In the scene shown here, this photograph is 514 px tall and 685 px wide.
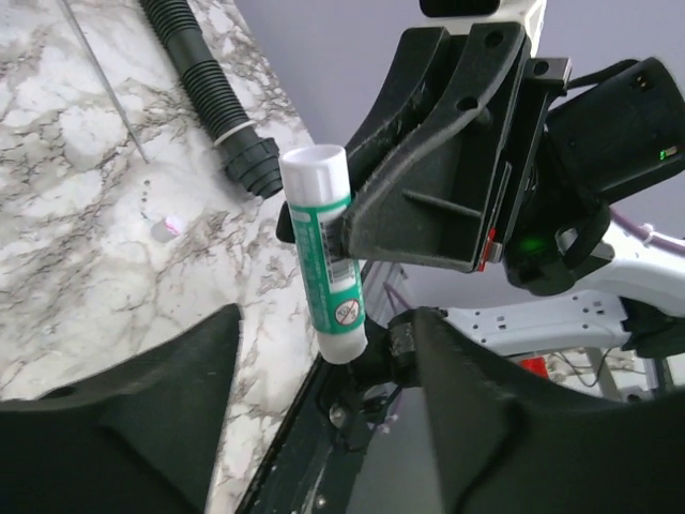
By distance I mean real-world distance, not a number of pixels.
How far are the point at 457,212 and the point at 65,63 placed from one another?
0.39m

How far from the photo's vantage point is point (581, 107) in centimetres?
22.4

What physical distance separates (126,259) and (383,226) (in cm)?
29.6

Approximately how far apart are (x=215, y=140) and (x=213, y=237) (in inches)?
4.59

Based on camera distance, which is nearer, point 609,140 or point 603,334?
point 609,140

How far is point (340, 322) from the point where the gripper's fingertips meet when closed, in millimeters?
10

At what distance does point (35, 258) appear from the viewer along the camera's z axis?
295 millimetres

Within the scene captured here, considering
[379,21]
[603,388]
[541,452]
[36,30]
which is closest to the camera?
[541,452]

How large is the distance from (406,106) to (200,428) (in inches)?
5.43

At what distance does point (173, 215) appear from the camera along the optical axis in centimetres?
41.4

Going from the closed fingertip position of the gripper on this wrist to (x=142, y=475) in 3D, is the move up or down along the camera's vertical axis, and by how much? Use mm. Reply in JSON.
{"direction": "down", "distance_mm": 21}

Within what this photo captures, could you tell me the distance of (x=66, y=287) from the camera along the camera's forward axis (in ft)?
1.01

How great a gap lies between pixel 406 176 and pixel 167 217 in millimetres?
301

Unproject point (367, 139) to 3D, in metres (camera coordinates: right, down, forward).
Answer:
(0.008, -0.046, 0.158)

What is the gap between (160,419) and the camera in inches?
3.30

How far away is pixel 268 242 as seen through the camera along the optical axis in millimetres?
527

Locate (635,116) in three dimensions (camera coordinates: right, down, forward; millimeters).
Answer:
(147, -74, 211)

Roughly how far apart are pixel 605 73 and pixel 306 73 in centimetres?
55.8

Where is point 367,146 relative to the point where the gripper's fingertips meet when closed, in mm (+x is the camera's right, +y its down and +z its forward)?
(15, -62, 8)

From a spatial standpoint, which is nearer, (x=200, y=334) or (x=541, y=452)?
(x=541, y=452)

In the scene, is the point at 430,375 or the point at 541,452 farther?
the point at 430,375

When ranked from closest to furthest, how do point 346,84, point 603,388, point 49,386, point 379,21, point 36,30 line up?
point 49,386, point 36,30, point 379,21, point 346,84, point 603,388

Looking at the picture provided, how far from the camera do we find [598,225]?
26.6 cm

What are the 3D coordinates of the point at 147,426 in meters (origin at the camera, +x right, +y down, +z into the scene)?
(-0.038, 0.031, 0.079)

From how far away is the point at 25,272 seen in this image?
0.29 m

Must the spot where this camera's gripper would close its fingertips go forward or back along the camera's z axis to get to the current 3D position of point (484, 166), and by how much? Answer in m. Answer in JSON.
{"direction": "forward", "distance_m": 0.021}

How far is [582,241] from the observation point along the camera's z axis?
277 mm
